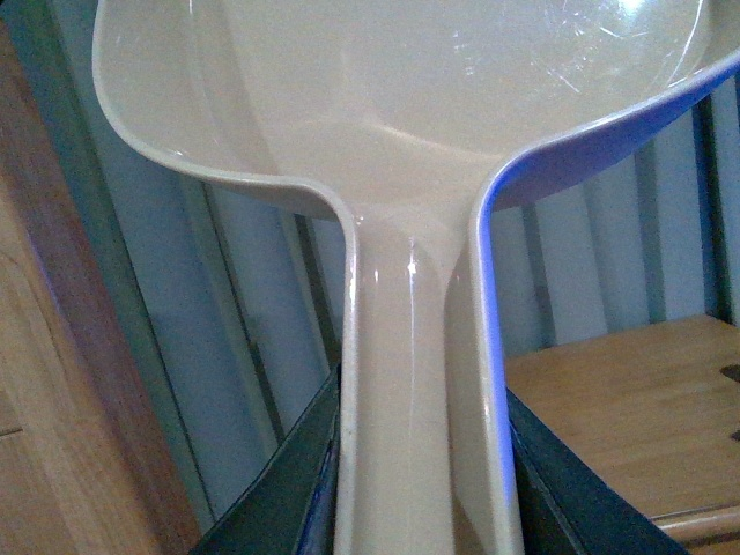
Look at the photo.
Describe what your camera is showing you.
A glossy beige object with a narrow stem and a wide flared top stands between two dark gripper fingers, with wooden surfaces and a ridged grey-blue backdrop behind it.
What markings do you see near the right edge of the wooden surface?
dark knot-like spots
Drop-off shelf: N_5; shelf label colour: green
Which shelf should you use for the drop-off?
The drop-off shelf is N_5.
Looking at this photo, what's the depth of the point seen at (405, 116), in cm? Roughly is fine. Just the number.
18
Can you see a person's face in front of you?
no
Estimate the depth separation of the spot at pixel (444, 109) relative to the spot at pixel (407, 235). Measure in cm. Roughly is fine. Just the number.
7
